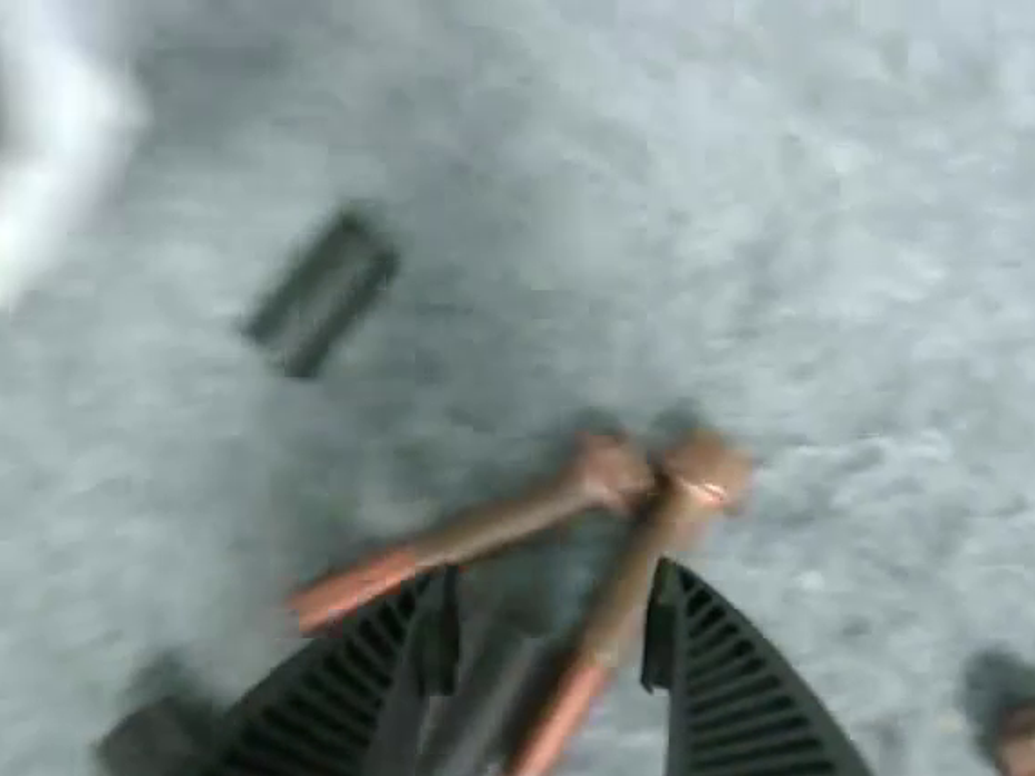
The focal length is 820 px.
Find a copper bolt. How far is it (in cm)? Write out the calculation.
Pixel: (608, 475)
Opposite edges: (318, 581), (644, 459)
Size in pixels = sqrt((644 - 318)^2 + (581 - 459)^2) = 348 px
Physical size: about 6.7 cm
Distance = focal length * physical size / size in pixels = 820 * 6.7 / 348 = 15.8 cm
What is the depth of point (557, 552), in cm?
15.8
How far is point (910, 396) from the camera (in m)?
0.158
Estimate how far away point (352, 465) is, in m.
0.166
